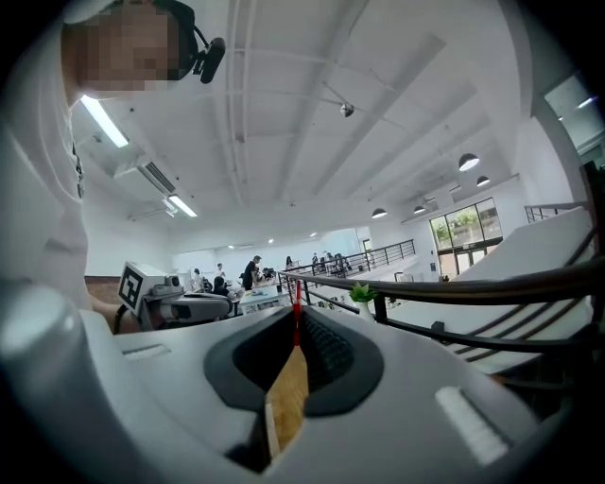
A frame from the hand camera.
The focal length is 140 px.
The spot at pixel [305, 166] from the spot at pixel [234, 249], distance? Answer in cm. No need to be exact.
413 centimetres
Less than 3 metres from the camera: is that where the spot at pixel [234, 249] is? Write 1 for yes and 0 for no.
0
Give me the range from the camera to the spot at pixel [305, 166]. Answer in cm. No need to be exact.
381 centimetres
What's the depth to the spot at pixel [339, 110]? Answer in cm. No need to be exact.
215 centimetres
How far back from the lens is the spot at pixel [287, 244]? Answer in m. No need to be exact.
5.94 metres
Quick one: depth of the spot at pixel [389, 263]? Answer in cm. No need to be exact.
548 centimetres
